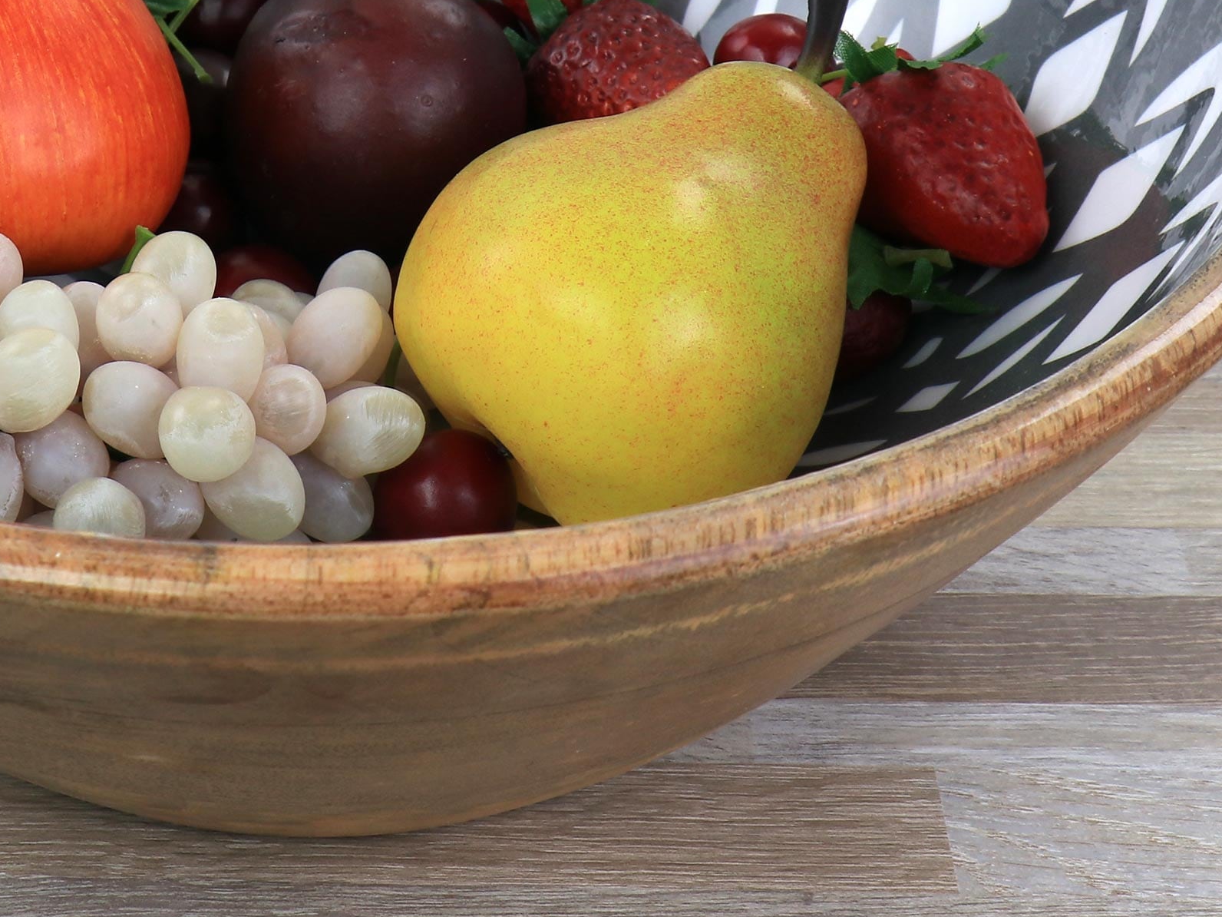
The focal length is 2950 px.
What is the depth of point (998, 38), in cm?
52.6
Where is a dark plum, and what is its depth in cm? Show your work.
Position in the image: (363, 109)
Opposite edges: (244, 209), (482, 13)
Size in the image = √((482 - 244)² + (209 - 13)²) = 308 px
True size ≈ 5.4 cm
Distance from the camera = focal length × true size / size in the image = 2950 × 5.4 / 308 = 51.7 cm
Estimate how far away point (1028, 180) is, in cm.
48.7
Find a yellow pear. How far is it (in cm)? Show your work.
Position in the image: (648, 287)
Opposite edges: (483, 433), (844, 110)
Size in the image = √((844 - 483)² + (433 - 110)²) = 484 px
True size ≈ 7.6 cm
Distance from the camera = focal length × true size / size in the image = 2950 × 7.6 / 484 = 46.3 cm
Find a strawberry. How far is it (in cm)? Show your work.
Position in the image: (946, 155)
Opposite edges: (850, 36), (1025, 260)
Size in the image = √((1025 - 850)² + (260 - 36)²) = 284 px
True size ≈ 4.8 cm
Distance from the camera = focal length × true size / size in the image = 2950 × 4.8 / 284 = 49.9 cm
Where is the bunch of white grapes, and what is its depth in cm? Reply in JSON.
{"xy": [60, 379], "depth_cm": 43.5}
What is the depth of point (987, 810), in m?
0.45
